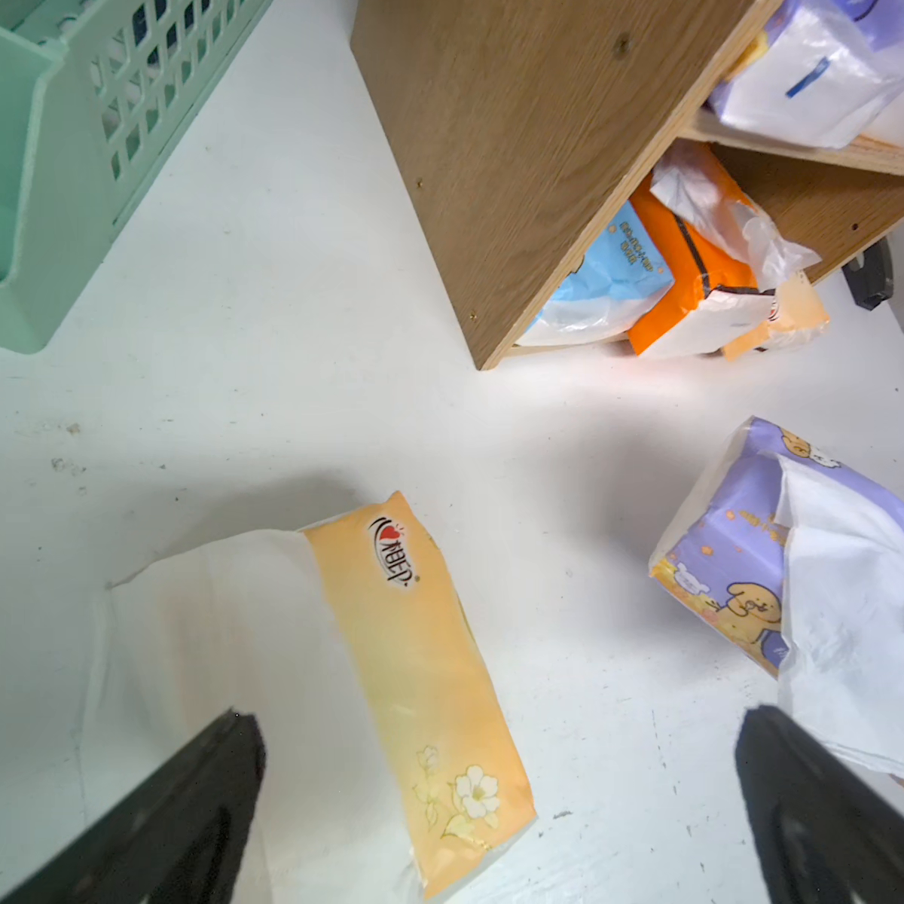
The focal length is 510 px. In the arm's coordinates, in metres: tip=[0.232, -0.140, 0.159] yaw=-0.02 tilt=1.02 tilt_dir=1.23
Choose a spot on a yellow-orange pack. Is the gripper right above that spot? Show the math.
Yellow-orange pack: at (416, 649)
Going straight down, the gripper lands at: (378, 729)
Gap right in the picture ≈ 0.013 m
Gap up in the picture ≈ 0.024 m
Picture right, in the arm's axes = (cos(yaw), sin(yaw)) = (cos(-0.02), sin(-0.02)) = (1.000, -0.020)
Picture up, in the arm's axes = (-sin(yaw), cos(yaw)) = (0.020, 1.000)
Move = gap right × picture right + gap up × picture up = 0.013 × (1.000, -0.020) + 0.024 × (0.020, 1.000) = (0.013, 0.024) m
Target = tip + move = (0.232, -0.140) + (0.013, 0.024) = (0.245, -0.116) m
Distance to move = √(0.013² + 0.024²) = 0.027 m
Lined up (within 0.02 m)? 0.027 ≥ 0.02, so no
